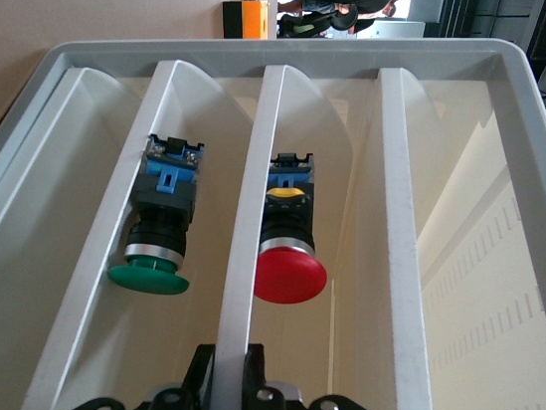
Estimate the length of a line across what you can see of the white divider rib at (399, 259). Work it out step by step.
Real span: about 1.2 cm
Endpoints: (388, 260), (417, 258)
Apparent span = sqrt((417 - 388)^2 + (260 - 258)^2) = 29 px
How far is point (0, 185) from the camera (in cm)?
20.0
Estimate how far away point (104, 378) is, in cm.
17.3
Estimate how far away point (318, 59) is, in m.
0.229
